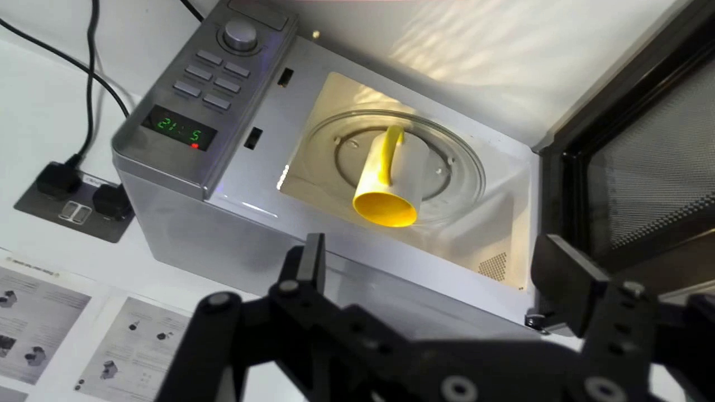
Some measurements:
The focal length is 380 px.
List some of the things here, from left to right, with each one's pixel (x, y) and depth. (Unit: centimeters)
black power plug: [58, 181]; 54.3 cm
black power plug: [110, 201]; 54.5 cm
silver microwave oven: [254, 139]; 36.8 cm
glass turntable plate: [338, 147]; 54.9 cm
yellow and white mug: [389, 192]; 42.9 cm

